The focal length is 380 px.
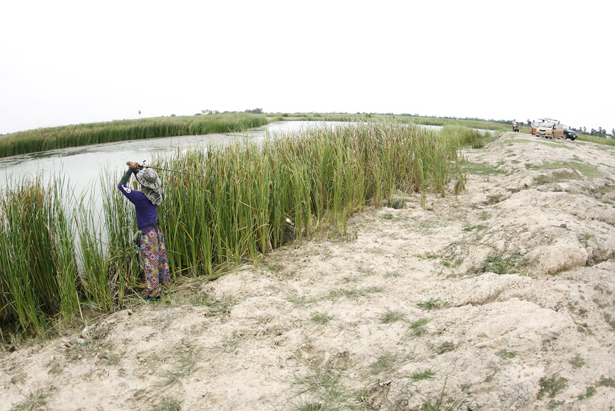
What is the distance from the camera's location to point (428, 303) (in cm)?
289

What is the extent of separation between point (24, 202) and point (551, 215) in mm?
5040

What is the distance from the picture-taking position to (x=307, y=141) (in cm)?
614

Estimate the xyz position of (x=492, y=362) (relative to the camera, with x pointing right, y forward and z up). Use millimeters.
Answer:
(956, 1943, -809)

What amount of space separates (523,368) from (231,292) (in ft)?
7.87

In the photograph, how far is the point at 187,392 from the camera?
2.22 m

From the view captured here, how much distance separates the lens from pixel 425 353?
224 cm

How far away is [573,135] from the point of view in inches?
685

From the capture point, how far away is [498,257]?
3.40 m

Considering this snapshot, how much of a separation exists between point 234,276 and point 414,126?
596 cm

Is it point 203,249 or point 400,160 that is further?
point 400,160

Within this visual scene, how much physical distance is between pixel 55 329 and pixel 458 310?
10.6ft

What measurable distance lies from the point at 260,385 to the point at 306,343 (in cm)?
49

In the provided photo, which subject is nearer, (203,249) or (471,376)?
(471,376)

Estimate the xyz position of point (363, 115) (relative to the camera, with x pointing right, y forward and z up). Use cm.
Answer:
(123, 820, 195)

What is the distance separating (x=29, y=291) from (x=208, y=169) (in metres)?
2.10

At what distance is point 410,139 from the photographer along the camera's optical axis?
7219mm

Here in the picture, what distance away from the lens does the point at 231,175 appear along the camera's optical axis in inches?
172

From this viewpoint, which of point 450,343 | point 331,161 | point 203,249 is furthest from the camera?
point 331,161

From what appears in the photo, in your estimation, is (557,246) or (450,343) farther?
(557,246)

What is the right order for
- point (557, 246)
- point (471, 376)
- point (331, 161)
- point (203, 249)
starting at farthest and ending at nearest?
point (331, 161) → point (203, 249) → point (557, 246) → point (471, 376)

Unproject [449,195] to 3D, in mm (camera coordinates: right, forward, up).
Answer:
(2480, 6574, 179)

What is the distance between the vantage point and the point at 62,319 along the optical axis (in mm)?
3195
